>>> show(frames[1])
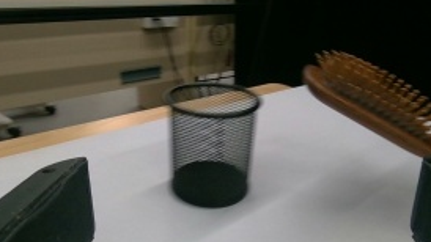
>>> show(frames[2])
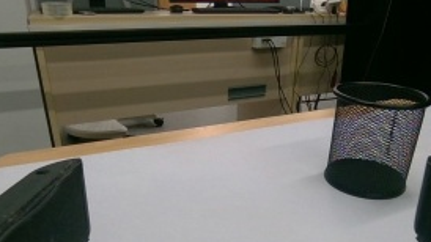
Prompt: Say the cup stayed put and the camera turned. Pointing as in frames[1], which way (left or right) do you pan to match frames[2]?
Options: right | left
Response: left

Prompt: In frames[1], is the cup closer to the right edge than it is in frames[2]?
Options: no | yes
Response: no

